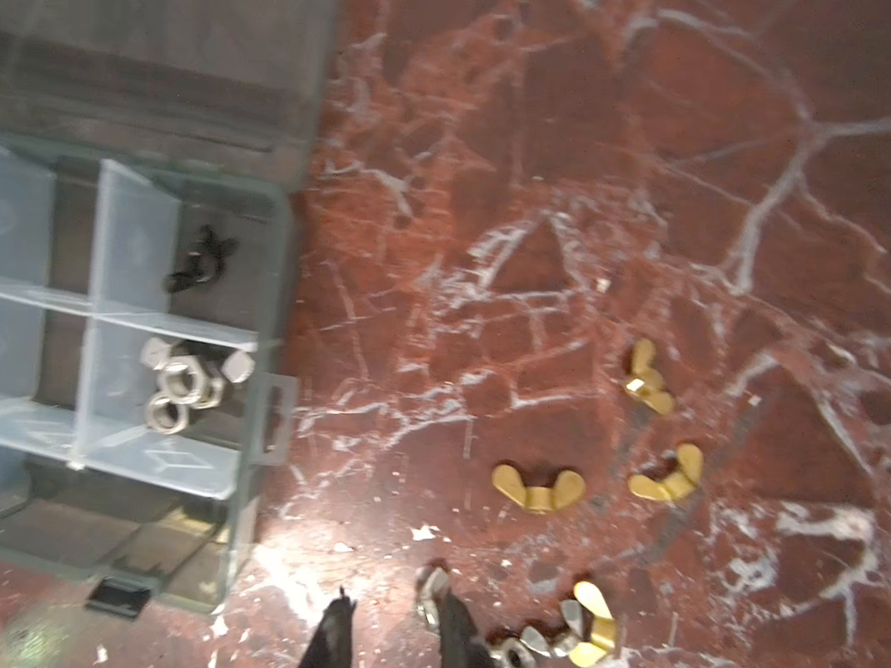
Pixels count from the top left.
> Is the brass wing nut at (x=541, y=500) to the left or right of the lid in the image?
right
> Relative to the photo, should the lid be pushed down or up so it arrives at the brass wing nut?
down
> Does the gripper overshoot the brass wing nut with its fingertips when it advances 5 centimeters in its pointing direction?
no
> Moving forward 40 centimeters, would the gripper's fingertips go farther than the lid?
yes
